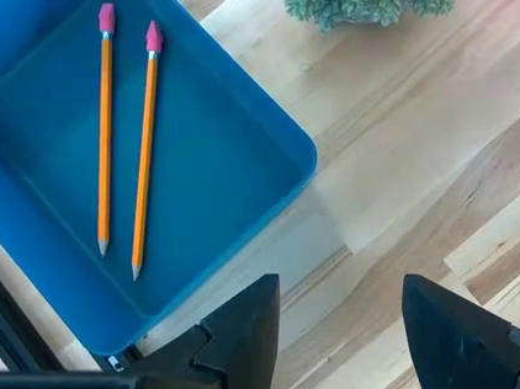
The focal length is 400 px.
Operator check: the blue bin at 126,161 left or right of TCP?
I'd say left.
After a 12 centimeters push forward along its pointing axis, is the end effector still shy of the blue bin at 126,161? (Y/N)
Y
